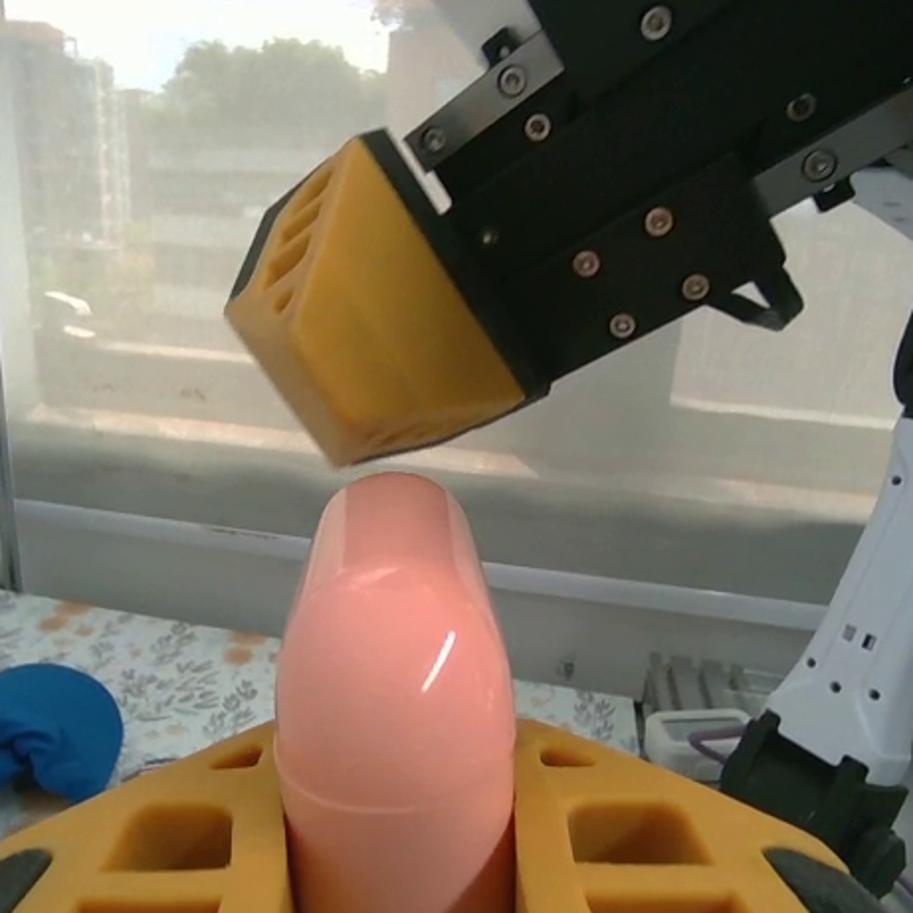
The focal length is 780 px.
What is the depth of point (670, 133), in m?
0.14
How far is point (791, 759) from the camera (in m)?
0.41
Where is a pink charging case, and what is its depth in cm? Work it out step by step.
Pixel: (395, 674)
Edge pixels: (276, 710), (513, 710)
Span in pixels = 513 - 276 = 237 px
Actual span ≈ 2.0 cm
Depth = focal length * actual span / span in pixels = 780 * 2.0 / 237 = 6.6 cm
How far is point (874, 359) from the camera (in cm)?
71.7
